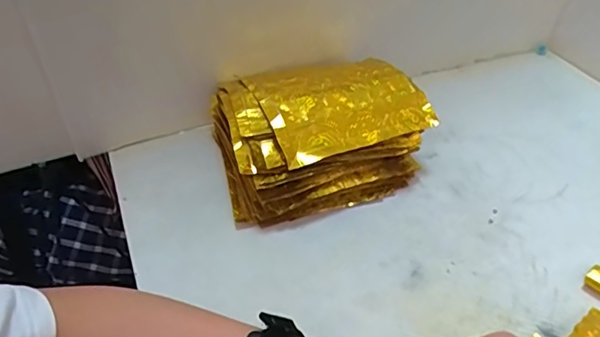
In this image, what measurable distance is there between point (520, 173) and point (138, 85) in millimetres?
370

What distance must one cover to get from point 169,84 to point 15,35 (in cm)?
18.8

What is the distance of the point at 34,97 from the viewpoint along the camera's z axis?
0.406 meters

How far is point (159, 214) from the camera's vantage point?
46.3 centimetres

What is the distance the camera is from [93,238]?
718mm

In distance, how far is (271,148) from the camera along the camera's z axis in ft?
1.402

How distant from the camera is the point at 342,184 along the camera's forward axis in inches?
17.91

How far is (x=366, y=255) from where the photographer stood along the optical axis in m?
0.428

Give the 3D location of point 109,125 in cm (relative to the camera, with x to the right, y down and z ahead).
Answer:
(-18.0, -4.1, 48.6)

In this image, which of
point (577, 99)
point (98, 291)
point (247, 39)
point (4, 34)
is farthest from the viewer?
point (577, 99)

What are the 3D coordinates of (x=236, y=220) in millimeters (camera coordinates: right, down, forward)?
(-56, 46, 453)

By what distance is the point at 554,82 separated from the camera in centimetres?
61.9

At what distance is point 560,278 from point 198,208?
0.309 m

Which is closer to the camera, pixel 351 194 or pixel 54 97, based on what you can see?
pixel 54 97

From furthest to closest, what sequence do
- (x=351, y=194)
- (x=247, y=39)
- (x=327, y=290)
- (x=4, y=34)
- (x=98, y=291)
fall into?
(x=247, y=39)
(x=351, y=194)
(x=327, y=290)
(x=98, y=291)
(x=4, y=34)

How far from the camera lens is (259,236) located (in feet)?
1.475

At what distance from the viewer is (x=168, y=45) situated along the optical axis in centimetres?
42.4

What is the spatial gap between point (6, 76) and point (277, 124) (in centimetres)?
20.1

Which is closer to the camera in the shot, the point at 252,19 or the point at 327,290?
the point at 327,290

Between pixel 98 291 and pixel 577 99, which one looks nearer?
pixel 98 291

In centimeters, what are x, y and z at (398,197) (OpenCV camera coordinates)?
(9.2, 2.7, 47.6)

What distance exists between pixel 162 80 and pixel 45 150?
130 millimetres
